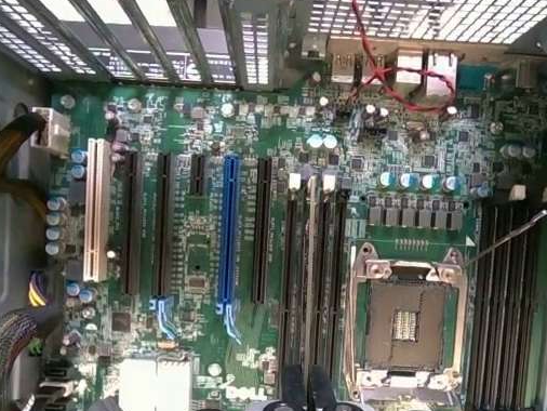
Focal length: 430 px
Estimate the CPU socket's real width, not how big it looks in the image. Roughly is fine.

I'd say 8 cm.

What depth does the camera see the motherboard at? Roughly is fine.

Estimated at 27 cm.

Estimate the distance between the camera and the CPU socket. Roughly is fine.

The CPU socket sits about 27 cm away.

